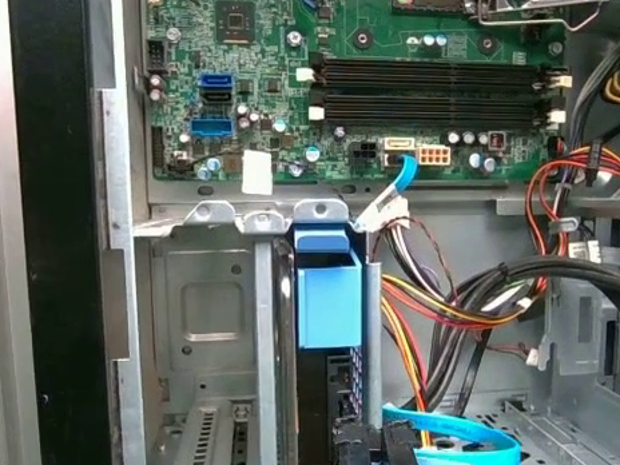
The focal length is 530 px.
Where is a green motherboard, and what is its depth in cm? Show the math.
Pixel: (324, 47)
Opposite edges: (147, 54), (561, 54)
Size in the image = 561 - 147 = 414 px
Actual size ≈ 24.9 cm
Depth = focal length * actual size / size in the image = 530 * 24.9 / 414 = 31.9 cm
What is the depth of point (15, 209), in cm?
30.9
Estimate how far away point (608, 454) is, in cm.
29.5
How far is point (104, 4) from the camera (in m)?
0.146
